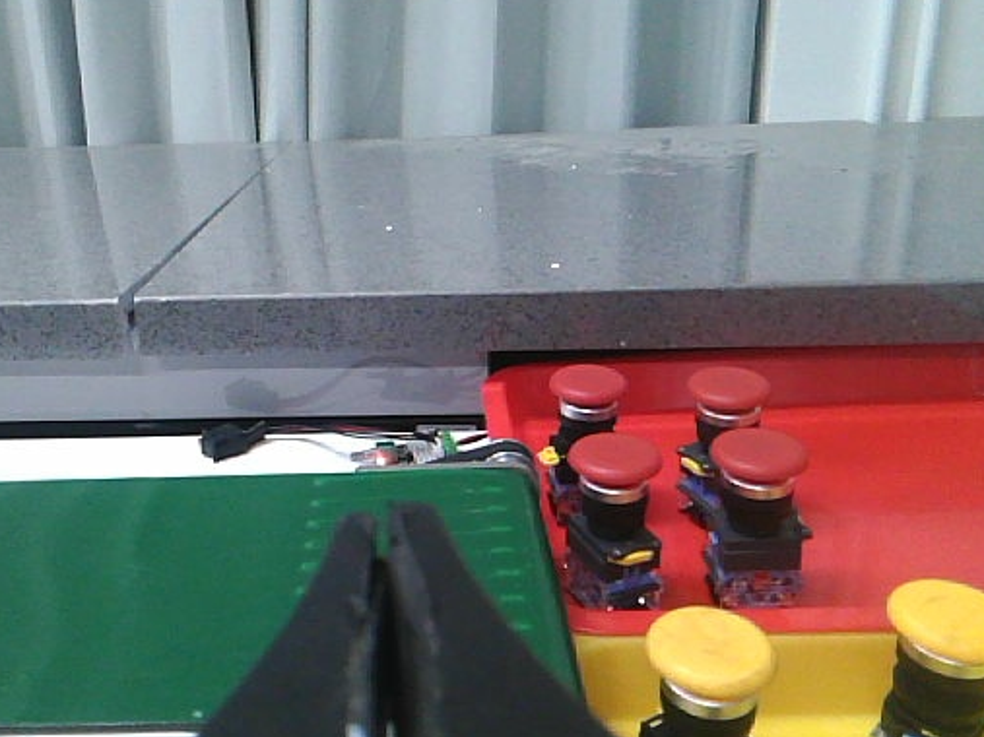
If a banner gradually covered the image from the top down, which of the red button at [612, 460] or the yellow button at [707, 650] would be hidden first? -> the red button
Would a line sliding down from the top of the photo reach the yellow button at [707, 650] before the red button at [612, 460]? -> no
In which direction, left or right, would the yellow button at [707, 650] travel across the frame if it were taken away from the middle? -> right
